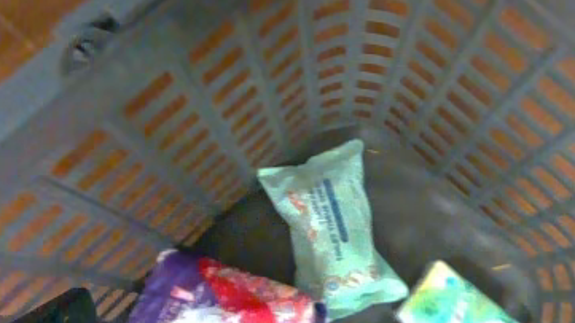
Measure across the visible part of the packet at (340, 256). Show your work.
Physical span ≈ 11.6 cm
Endpoints: (310, 160), (357, 310)
Span in pixels = sqrt((357 - 310)^2 + (310 - 160)^2) = 157 px
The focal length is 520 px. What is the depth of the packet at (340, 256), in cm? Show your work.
Distance = focal length * physical span / span in pixels = 520 * 11.6 / 157 = 38.4 cm
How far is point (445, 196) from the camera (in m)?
0.413
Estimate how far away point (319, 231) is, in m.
0.371
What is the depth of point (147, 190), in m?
0.275
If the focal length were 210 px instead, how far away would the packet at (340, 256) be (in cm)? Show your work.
Distance = focal length * physical span / span in pixels = 210 * 11.6 / 157 = 15.5 cm
